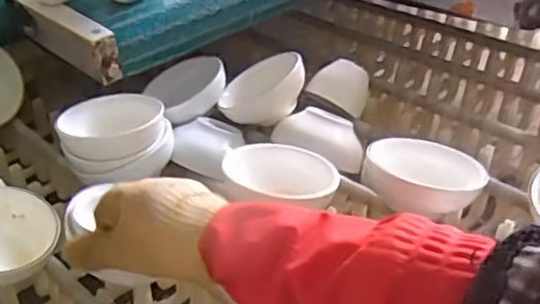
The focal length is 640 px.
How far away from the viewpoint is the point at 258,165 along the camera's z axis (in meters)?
0.710

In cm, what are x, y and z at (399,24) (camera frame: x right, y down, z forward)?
(20.3, -20.3, 107.8)

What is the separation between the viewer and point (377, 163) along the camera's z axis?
63.9cm

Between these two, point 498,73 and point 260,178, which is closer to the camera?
point 260,178

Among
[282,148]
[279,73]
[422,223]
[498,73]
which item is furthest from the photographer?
[498,73]

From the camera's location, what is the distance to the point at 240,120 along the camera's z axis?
78.6 centimetres

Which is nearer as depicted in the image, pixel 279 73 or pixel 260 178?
pixel 260 178

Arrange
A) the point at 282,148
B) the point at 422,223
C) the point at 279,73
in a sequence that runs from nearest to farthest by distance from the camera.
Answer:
the point at 422,223, the point at 282,148, the point at 279,73

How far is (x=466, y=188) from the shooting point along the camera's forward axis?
24.42 inches

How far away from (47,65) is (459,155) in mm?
608

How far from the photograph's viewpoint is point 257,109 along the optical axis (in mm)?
782

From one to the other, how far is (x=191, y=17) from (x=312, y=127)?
19.6 cm

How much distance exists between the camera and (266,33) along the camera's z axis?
3.415 feet

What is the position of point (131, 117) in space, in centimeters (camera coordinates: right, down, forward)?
(-16.3, -4.0, 73.6)

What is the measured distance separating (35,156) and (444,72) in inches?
23.26

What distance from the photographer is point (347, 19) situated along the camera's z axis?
1.086 m

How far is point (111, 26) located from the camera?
0.729m

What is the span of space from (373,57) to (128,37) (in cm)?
44.5

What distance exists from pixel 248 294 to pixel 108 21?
0.416 metres

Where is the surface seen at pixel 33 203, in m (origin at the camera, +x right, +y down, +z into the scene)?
(-0.250, 0.053, 0.645)

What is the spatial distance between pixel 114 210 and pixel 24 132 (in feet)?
1.308

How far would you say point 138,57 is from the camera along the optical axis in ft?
2.448
